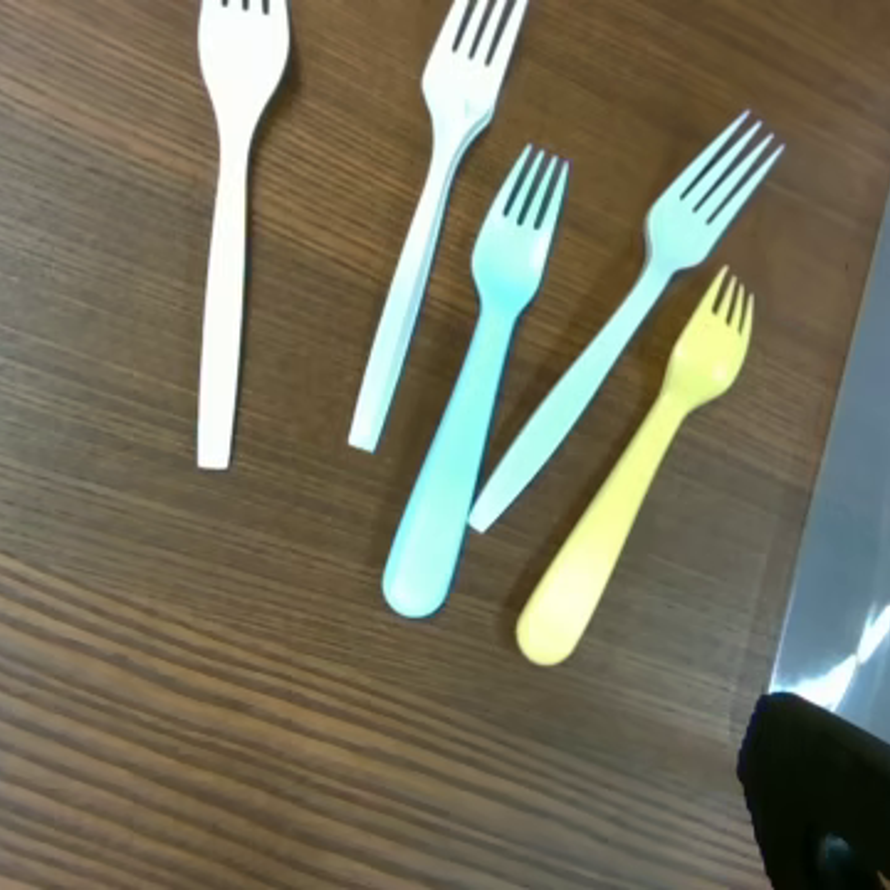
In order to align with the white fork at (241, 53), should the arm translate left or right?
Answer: Left.
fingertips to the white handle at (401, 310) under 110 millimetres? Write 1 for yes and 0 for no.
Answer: 0
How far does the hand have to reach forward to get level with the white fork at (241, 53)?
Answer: 203 millimetres.
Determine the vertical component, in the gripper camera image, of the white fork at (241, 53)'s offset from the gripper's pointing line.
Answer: Up by 73 millimetres.
